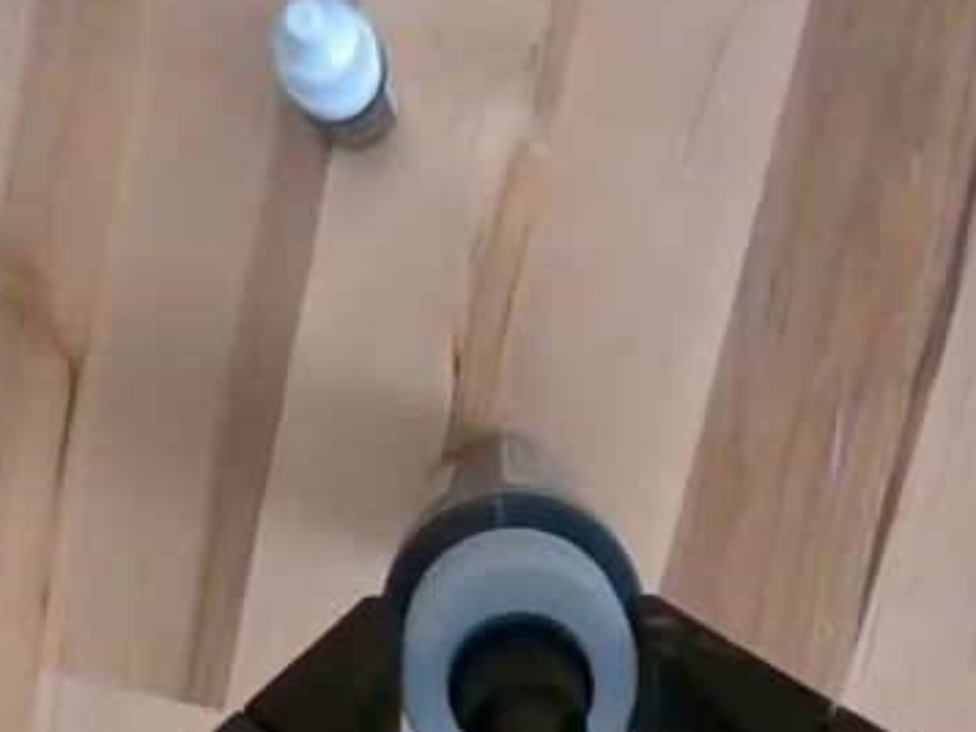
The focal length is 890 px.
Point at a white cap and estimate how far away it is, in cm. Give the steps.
Pixel: (324, 39)
Opposite edges: (275, 56), (379, 56)
Size in the image = 379 - 275 = 104 px
Actual size ≈ 1.8 cm
Distance from the camera = focal length × actual size / size in the image = 890 × 1.8 / 104 = 15.4 cm
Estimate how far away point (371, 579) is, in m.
0.201
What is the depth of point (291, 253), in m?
0.193
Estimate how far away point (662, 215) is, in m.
0.186
